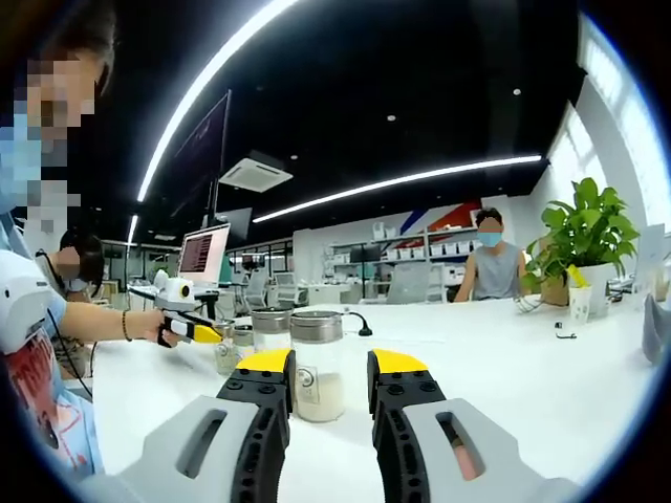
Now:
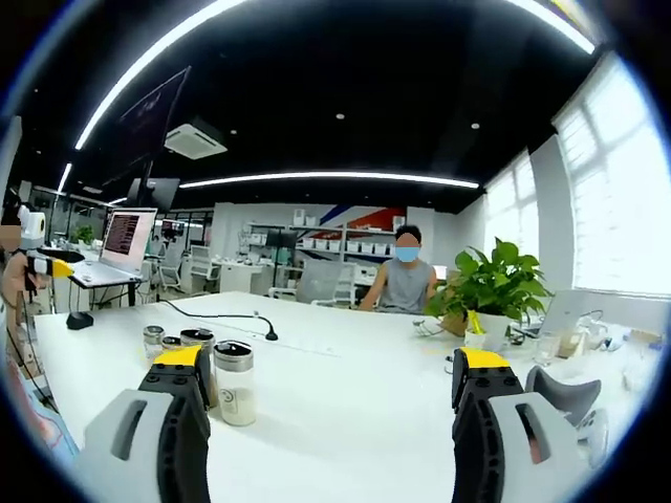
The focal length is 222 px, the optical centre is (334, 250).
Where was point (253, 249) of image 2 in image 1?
[338, 270]
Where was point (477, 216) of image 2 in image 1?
[548, 190]
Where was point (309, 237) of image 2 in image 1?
[393, 248]
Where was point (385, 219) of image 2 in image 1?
[463, 216]
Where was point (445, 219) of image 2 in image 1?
[519, 203]
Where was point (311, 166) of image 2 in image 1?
[379, 176]
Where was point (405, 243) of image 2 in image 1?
[487, 229]
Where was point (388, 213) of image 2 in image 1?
[464, 209]
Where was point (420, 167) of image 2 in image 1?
[480, 152]
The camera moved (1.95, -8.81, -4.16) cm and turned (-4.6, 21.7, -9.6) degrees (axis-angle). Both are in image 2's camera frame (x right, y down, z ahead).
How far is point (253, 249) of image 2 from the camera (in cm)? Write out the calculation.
Match in image 1: (338, 270)
Lens distortion: small
Without the rotation = (338, 270) rotated by (4.6, -21.7, 9.6) degrees = (249, 246)
Disparity in x = 249 - 253 = -4 px, too small to triangulate
Depth by eye ≈ 514.5 cm
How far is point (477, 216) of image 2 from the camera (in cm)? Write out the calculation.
Match in image 1: (548, 190)
Lens distortion: too large to triangulate
Depth by eye ≈ 384.4 cm
